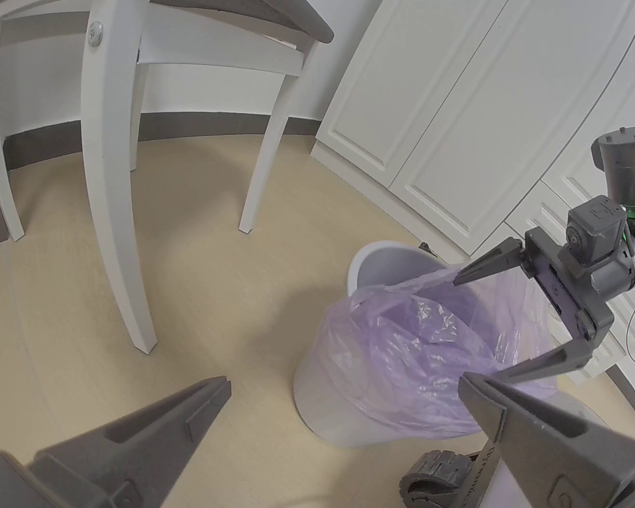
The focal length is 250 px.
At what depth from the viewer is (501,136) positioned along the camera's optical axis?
621 mm

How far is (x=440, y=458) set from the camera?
9.86 inches

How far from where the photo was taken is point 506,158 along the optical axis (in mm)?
635

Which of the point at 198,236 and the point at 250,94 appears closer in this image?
the point at 198,236

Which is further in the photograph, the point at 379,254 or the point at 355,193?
the point at 355,193

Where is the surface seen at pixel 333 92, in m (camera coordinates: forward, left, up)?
(1.189, -0.072, 0.853)

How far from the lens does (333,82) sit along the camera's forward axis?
1126mm

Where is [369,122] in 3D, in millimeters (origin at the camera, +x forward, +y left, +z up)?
(870, -188, 498)

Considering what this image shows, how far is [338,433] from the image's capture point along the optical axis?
28.0 cm

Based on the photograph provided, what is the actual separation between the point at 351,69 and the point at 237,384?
106.0 cm

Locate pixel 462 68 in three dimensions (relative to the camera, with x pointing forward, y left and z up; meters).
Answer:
(0.613, -0.452, 0.602)

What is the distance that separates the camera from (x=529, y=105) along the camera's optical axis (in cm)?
53.4

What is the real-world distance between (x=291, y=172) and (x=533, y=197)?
83.1 cm

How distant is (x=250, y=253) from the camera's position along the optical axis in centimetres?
53.7

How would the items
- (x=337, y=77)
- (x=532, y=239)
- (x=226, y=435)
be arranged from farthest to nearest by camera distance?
(x=337, y=77)
(x=226, y=435)
(x=532, y=239)

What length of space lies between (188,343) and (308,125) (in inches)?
47.40

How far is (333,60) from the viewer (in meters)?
1.013

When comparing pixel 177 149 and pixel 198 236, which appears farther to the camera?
pixel 177 149

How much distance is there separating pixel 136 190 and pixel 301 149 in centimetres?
75.0

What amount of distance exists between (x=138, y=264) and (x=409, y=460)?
1.572 ft

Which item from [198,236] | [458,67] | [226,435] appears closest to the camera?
[226,435]

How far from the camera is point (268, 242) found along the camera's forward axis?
1.912ft

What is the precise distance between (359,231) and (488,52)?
72.5 cm
